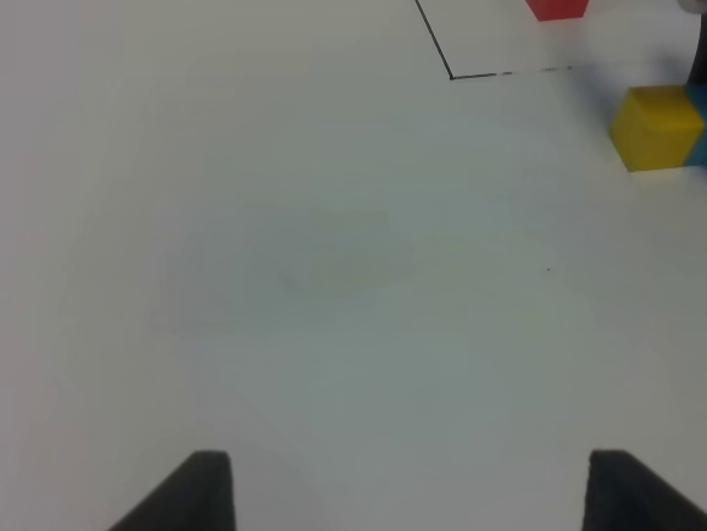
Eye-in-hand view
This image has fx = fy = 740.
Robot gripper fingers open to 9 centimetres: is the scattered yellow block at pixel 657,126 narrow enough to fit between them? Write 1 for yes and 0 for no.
1

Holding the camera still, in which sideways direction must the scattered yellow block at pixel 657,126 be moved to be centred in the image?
left

